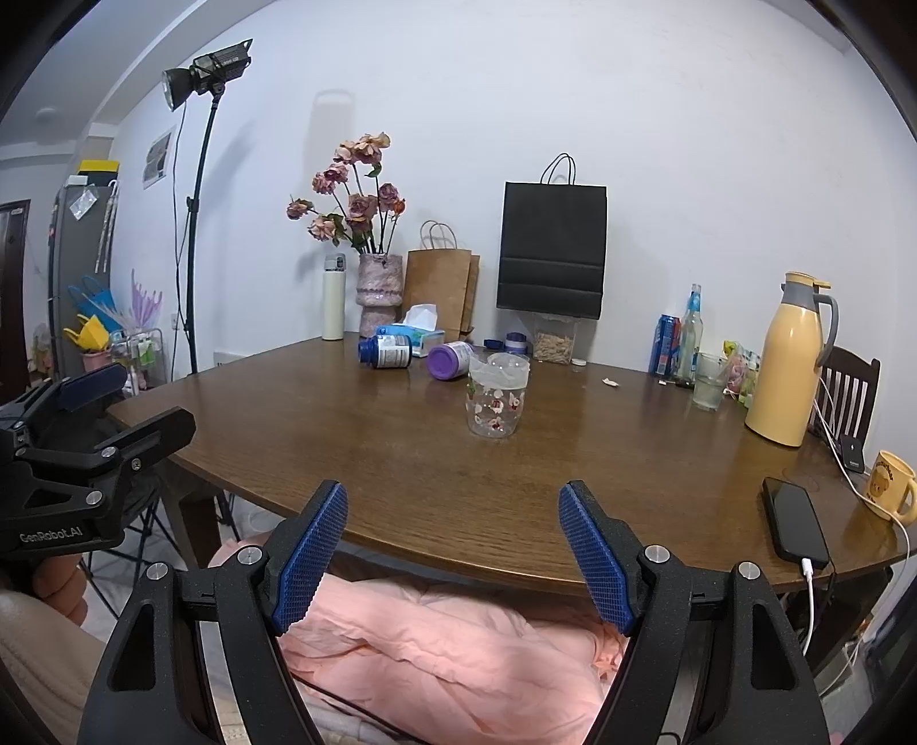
Looking at the picture, what's the actual width of the purple bottle at pixel column 447, row 360? Answer in inches.
=> 3.1
